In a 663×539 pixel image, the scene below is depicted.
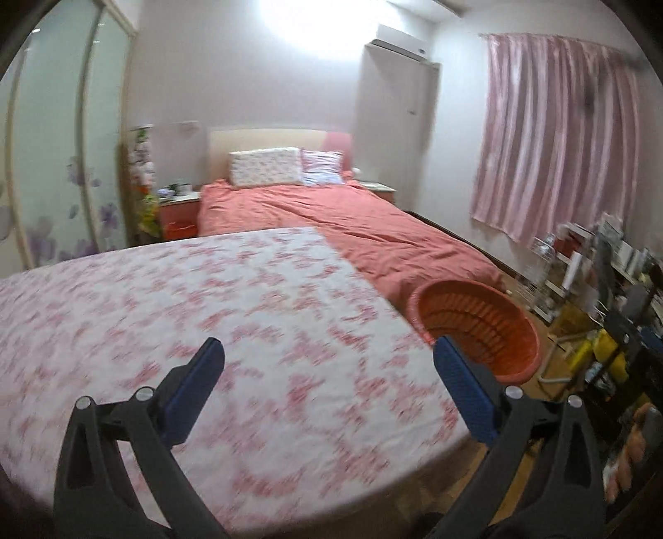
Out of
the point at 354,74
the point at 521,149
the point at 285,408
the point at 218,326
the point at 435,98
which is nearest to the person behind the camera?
the point at 285,408

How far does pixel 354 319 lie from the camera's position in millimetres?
348

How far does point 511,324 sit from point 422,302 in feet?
0.679

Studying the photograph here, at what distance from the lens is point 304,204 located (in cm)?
176.1

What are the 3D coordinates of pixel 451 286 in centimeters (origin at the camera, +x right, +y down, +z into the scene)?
(25.1, 3.2, 48.7)

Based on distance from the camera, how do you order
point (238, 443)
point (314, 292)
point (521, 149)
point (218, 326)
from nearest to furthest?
point (238, 443) → point (218, 326) → point (314, 292) → point (521, 149)

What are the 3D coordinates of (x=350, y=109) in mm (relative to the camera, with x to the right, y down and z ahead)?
(210, -1712, 2321)

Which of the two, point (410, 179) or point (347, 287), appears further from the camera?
point (410, 179)

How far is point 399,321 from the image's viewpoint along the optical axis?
351 millimetres

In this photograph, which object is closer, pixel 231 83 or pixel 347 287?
pixel 347 287

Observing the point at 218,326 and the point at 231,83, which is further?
the point at 231,83

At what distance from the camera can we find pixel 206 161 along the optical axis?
201.1 centimetres

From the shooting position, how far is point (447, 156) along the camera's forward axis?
2597mm

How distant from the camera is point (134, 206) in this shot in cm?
179.1

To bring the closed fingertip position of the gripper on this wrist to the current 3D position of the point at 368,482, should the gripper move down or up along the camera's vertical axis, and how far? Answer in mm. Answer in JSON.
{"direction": "down", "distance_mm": 140}

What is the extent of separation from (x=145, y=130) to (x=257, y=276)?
2.205 metres

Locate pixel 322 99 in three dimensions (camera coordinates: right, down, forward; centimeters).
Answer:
(-8.5, -172.5, 215.7)

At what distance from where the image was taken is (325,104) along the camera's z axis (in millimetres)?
2196

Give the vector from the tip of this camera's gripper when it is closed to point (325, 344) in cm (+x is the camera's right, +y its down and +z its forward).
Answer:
(-0.5, 5.5, 17.1)

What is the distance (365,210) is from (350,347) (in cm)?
153.8

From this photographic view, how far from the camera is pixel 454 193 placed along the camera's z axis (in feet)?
8.670

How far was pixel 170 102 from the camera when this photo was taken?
156.9 centimetres

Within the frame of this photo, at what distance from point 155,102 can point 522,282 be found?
378.5 cm

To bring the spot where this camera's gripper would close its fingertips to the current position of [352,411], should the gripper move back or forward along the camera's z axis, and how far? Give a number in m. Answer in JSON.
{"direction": "forward", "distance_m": 0.091}

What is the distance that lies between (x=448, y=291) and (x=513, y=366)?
0.211 meters

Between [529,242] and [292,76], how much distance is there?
272.4 centimetres

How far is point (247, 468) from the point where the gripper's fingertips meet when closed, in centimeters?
14.9
